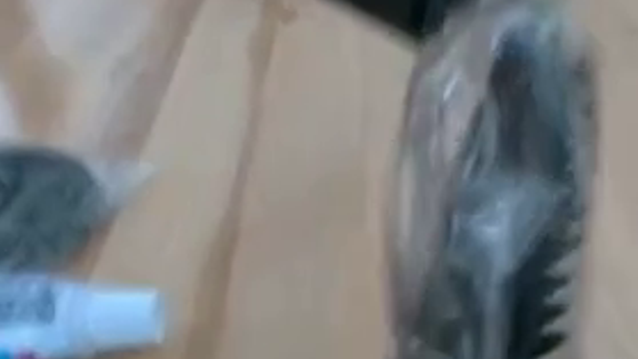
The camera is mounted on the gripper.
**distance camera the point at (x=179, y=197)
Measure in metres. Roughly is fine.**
0.29 m

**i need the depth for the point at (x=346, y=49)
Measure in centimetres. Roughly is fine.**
39 cm

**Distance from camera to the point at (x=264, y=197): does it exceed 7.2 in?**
yes

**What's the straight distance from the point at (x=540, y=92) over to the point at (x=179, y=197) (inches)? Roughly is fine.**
9 in

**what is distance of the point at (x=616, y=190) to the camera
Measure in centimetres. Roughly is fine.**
27 cm

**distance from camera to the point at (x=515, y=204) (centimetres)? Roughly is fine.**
9 cm

